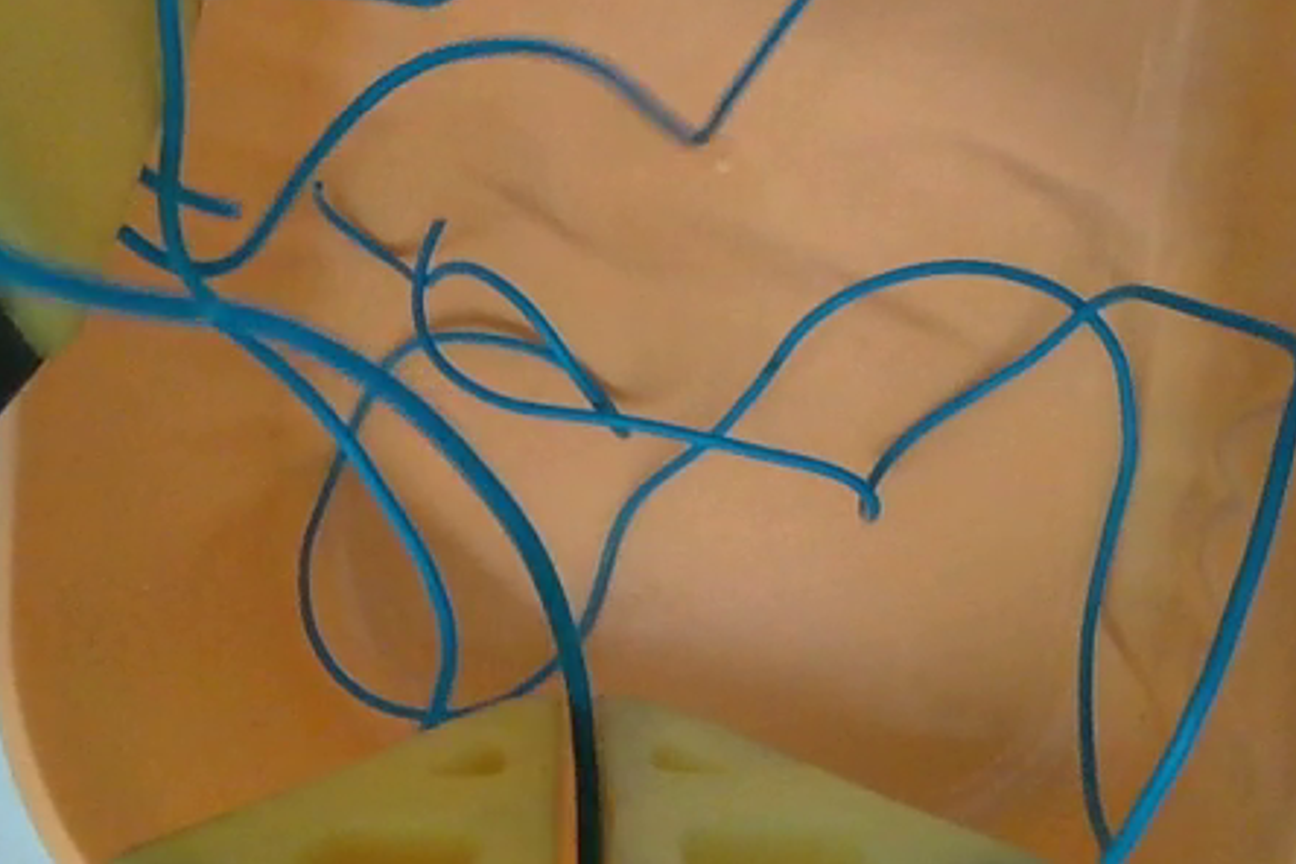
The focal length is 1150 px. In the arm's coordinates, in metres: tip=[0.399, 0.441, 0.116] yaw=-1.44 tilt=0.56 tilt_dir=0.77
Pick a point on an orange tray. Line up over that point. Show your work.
Orange tray: at (1142, 30)
Going straight down, the gripper lands at: (780, 550)
Gap right in the image ≈ 0.049 m
Gap up in the image ≈ 0.075 m
Image right, in the arm's axes = (cos(yaw), sin(yaw)) = (cos(-1.44), sin(-1.44)) = (0.130, -0.991)
Image up, in the arm's axes = (-sin(yaw), cos(yaw)) = (0.991, 0.130)
Move = gap right · image right + gap up · image up = 0.049 · (0.130, -0.991) + 0.075 · (0.991, 0.130) = (0.081, -0.039) m
Target = tip + move = (0.399, 0.441) + (0.081, -0.039) = (0.480, 0.402) m
Length of the move = √(0.081² + (-0.039)²) = 0.090 m
Lined up before moving (within 0.02 m)? 0.090 ≥ 0.02, so no
